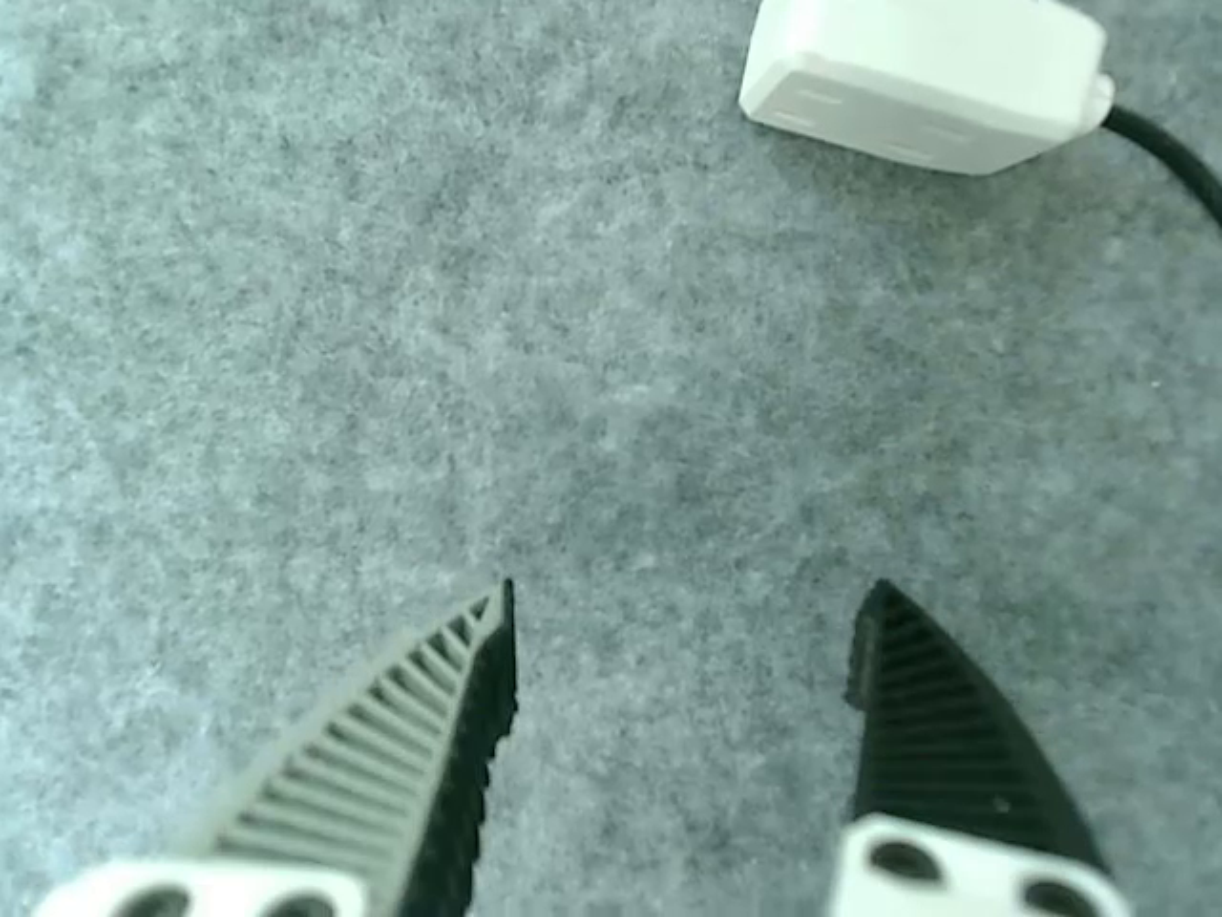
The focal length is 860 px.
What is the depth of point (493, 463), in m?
0.158
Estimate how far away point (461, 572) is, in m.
0.158
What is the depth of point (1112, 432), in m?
0.162
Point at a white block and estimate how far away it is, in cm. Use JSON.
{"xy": [969, 86], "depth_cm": 13.1}
